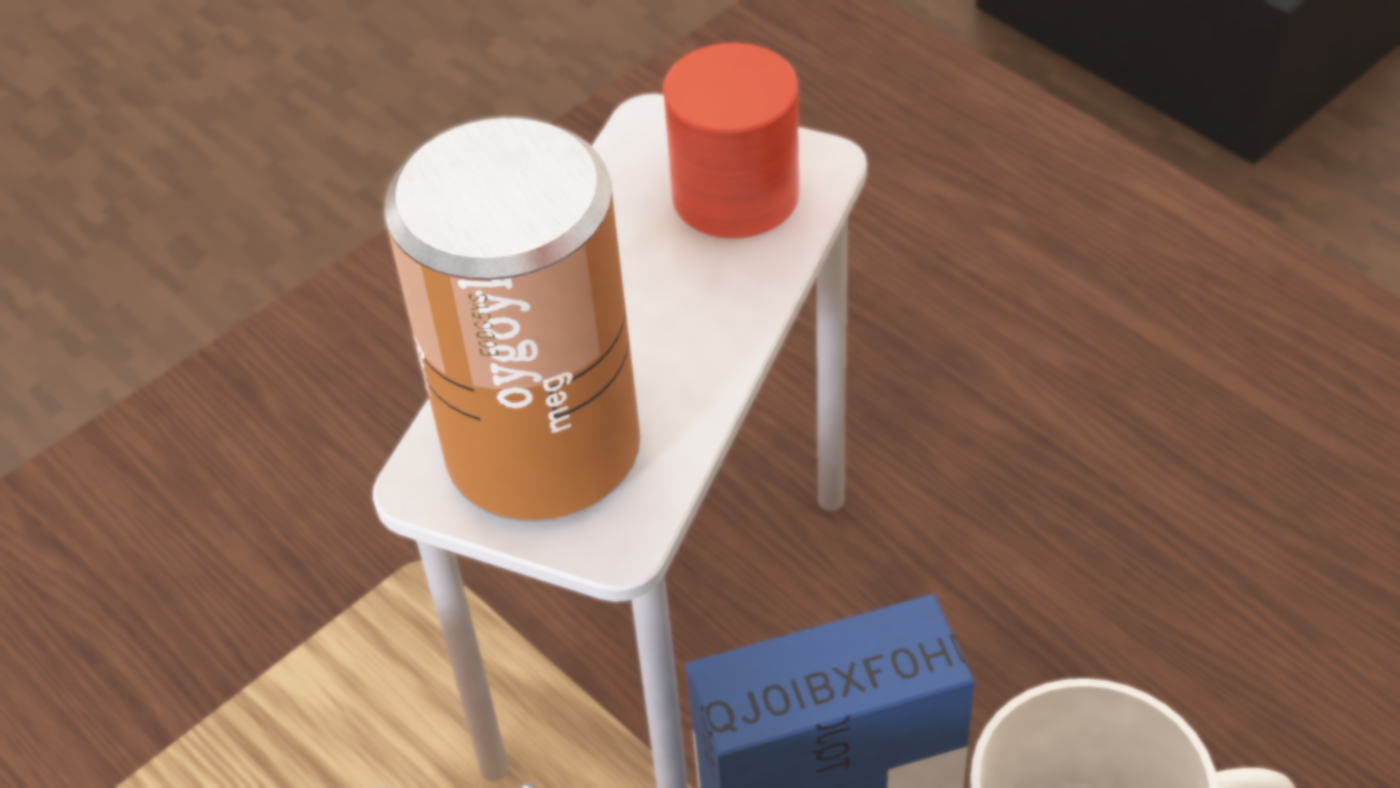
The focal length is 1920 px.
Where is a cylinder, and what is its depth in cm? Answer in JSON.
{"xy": [733, 140], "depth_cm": 66.8}
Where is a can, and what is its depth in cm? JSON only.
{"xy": [518, 315], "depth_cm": 54.7}
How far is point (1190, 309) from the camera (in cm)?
94.5
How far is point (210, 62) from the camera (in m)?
2.537
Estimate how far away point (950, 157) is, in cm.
102.4
